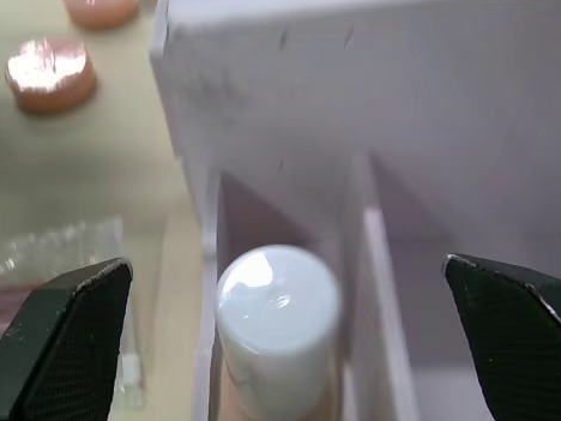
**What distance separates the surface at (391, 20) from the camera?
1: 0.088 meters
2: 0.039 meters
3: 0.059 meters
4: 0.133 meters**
4: 0.133 meters

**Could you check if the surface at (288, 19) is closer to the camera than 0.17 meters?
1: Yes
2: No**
1: Yes

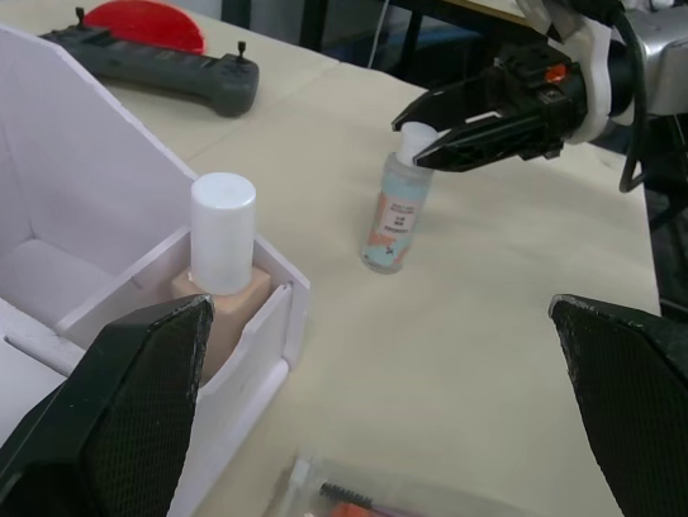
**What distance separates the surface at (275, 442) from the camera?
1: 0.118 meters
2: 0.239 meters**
2: 0.239 meters

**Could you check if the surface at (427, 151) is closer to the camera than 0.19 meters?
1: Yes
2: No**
2: No

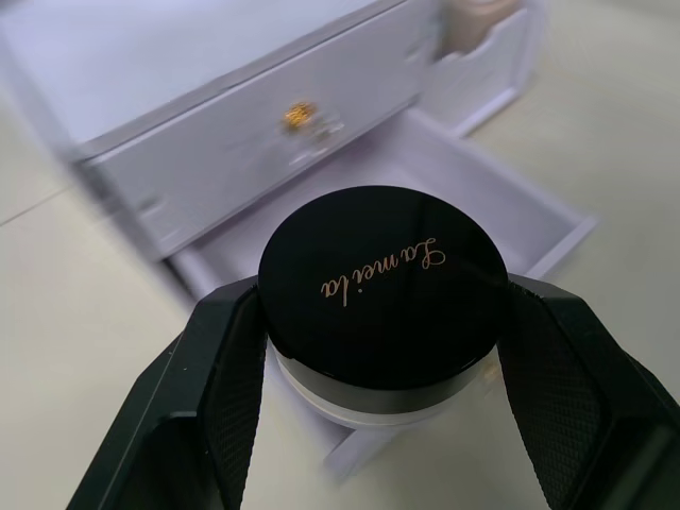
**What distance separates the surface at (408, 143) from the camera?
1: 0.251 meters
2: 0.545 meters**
1: 0.251 meters

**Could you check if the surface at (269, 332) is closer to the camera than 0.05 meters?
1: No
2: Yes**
1: No

